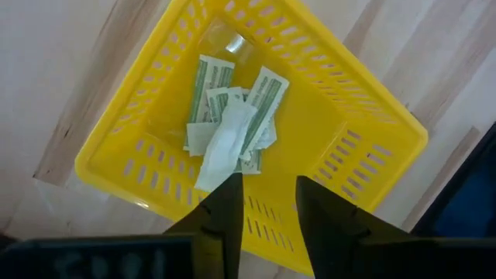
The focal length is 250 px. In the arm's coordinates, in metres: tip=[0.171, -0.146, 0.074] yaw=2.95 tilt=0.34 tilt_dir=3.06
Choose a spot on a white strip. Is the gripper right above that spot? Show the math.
White strip: at (225, 143)
Spot straight below the gripper: (238, 147)
Error right in the picture ≈ -0.008 m
Error up in the picture ≈ 0.004 m
Picture right, in the arm's axes = (cos(yaw), sin(yaw)) = (cos(2.95), sin(2.95)) = (-0.982, 0.190)
Picture up, in the arm's axes = (-sin(yaw), cos(yaw)) = (-0.190, -0.982)
Move = error right × picture right + error up × picture up = -0.008 × (-0.982, 0.190) + 0.004 × (-0.190, -0.982) = (0.007, -0.005) m
Target = tip + move = (0.171, -0.146) + (0.007, -0.005) = (0.178, -0.151) m
Distance to move = √(0.007² + (-0.005)²) = 0.009 m
Lined up (within 0.02 m)? 0.009 < 0.02, so yes
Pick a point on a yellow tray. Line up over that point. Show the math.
Yellow tray: at (364, 116)
Spot straight below the gripper: (238, 147)
Error right in the picture ≈ 0.083 m
Error up in the picture ≈ 0.017 m
Picture right, in the arm's axes = (cos(yaw), sin(yaw)) = (cos(2.95), sin(2.95)) = (-0.982, 0.190)
Picture up, in the arm's axes = (-sin(yaw), cos(yaw)) = (-0.190, -0.982)
Move = error right × picture right + error up × picture up = 0.083 × (-0.982, 0.190) + 0.017 × (-0.190, -0.982) = (-0.085, -0.001) m
Target = tip + move = (0.171, -0.146) + (-0.085, -0.001) = (0.086, -0.147) m
Distance to move = √((-0.085)² + (-0.001)²) = 0.085 m
Lined up before the move (within 0.02 m)? 0.085 ≥ 0.02, so no
